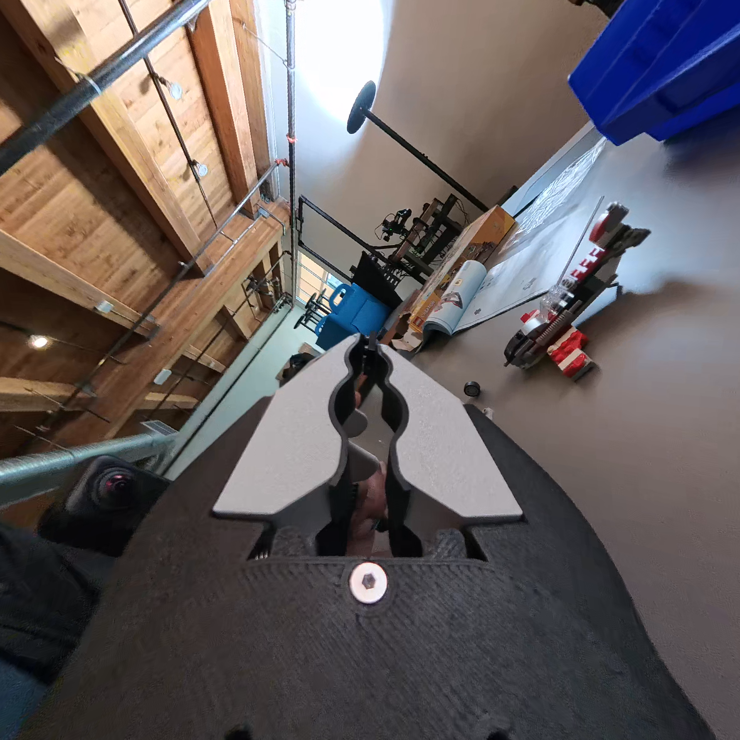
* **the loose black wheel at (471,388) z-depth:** 11.5 inches
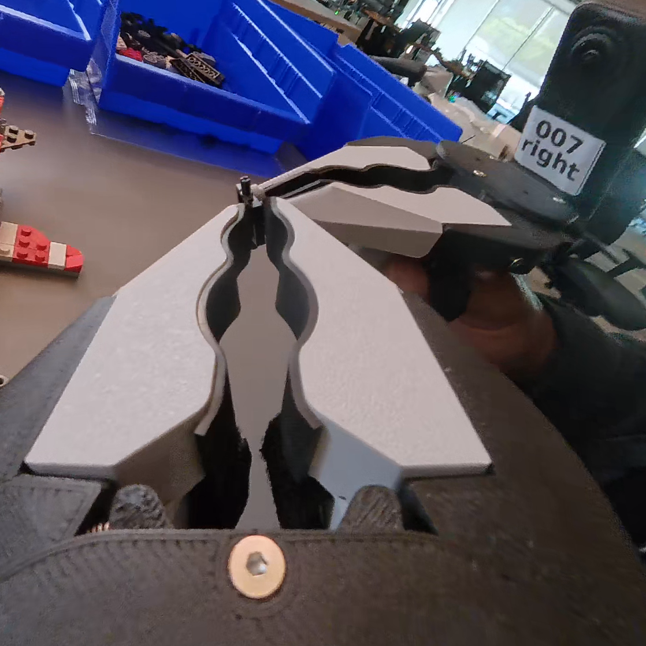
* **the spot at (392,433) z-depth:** 2.9 inches
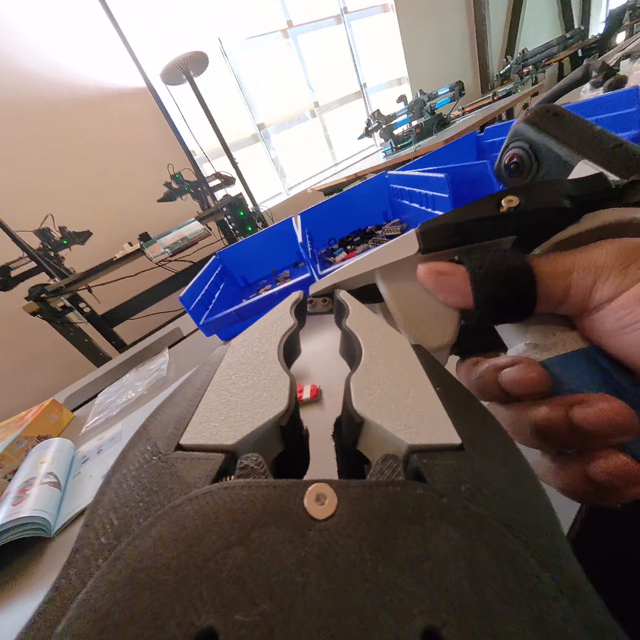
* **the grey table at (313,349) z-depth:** 13.3 inches
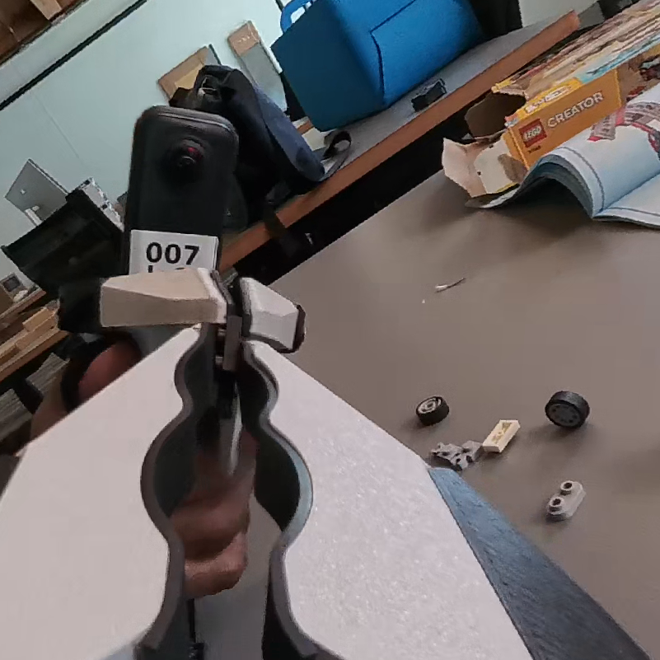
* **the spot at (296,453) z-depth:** 3.8 inches
